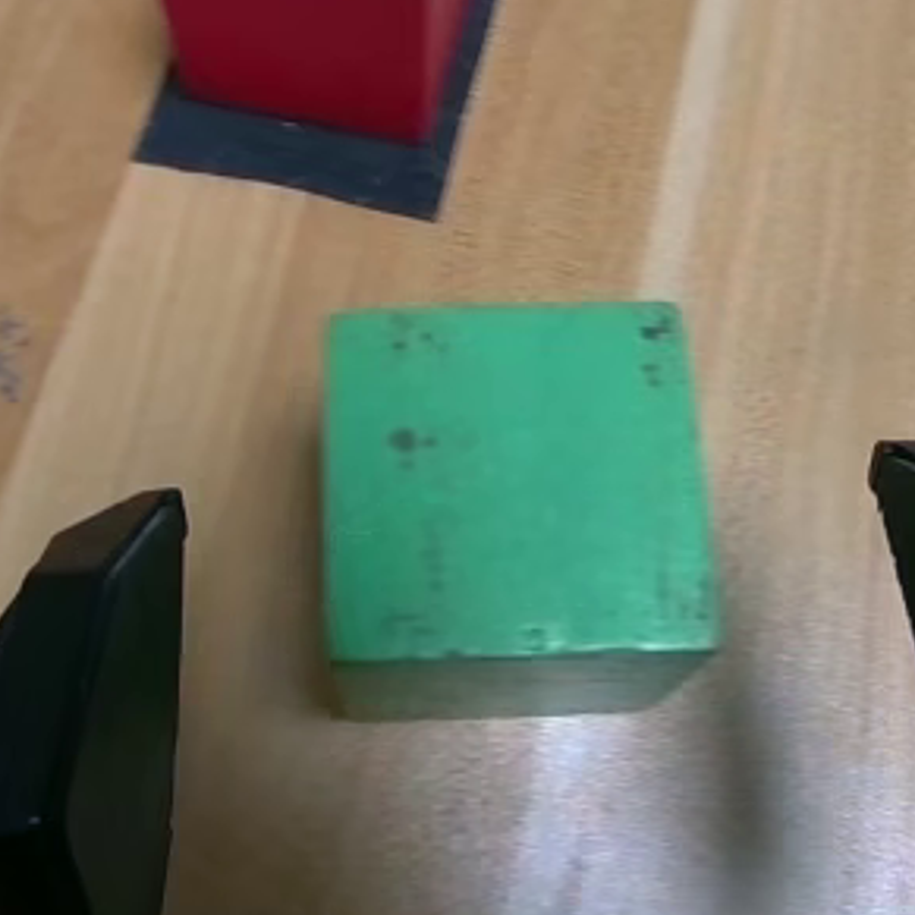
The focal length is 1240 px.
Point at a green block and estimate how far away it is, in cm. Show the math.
Location: (517, 498)
Opposite edges: (324, 516), (707, 503)
Span in the image = sqrt((707 - 324)**2 + (516 - 503)**2) = 383 px
Physical span ~ 4.1 cm
Depth = focal length * physical span / span in the image = 1240 * 4.1 / 383 = 13.3 cm
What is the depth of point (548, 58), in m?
0.201
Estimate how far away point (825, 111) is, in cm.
19.6
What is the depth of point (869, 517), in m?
0.173
